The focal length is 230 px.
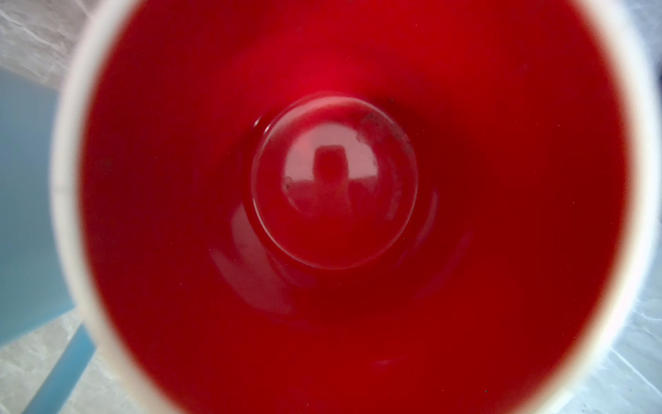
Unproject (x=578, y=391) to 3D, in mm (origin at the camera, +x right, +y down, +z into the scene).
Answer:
(142, 98, 129)

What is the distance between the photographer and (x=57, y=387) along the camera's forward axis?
84mm

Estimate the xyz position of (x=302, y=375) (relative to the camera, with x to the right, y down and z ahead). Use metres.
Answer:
(-0.006, 0.046, 0.066)

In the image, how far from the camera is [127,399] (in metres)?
0.142

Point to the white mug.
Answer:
(333,179)

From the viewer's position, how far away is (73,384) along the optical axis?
86 mm

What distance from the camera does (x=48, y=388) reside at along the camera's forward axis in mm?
82

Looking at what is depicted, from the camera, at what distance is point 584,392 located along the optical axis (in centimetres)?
12.9

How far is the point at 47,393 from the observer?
8.2 cm

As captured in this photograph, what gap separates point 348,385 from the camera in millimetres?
63

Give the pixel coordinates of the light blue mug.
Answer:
(25, 179)

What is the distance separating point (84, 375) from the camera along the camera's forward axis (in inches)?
5.61
